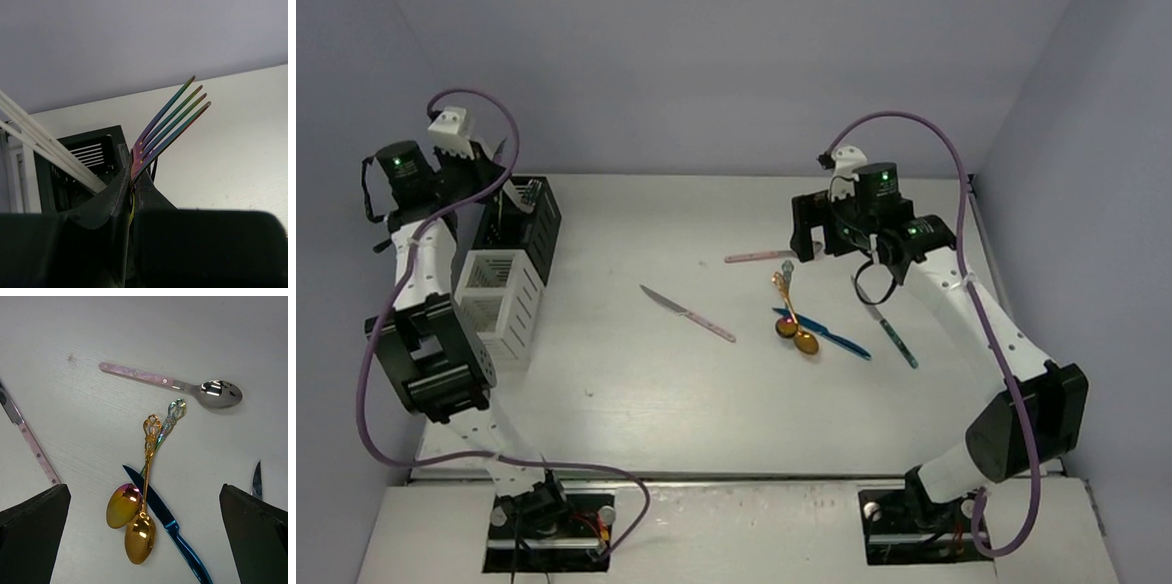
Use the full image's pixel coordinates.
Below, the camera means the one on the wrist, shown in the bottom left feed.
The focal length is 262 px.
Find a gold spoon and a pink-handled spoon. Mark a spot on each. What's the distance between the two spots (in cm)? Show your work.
Gold spoon: pixel (140, 534), depth: about 35.1 cm
Pink-handled spoon: pixel (158, 378), depth: about 38.1 cm
Difference across the image: about 21.9 cm
Depth difference = 38.1 - 35.1 = 3.0 cm
Straight-line distance = sqrt(difference across the image^2 + depth difference^2) = sqrt(21.9^2 + 3.0^2) = 22.1 cm
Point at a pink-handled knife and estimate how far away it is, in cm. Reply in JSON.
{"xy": [26, 432], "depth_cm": 39.9}
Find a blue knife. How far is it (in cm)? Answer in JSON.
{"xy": [175, 538], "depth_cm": 36.3}
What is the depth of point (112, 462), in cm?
38.4
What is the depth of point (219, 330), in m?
0.379
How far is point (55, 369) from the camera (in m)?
0.405
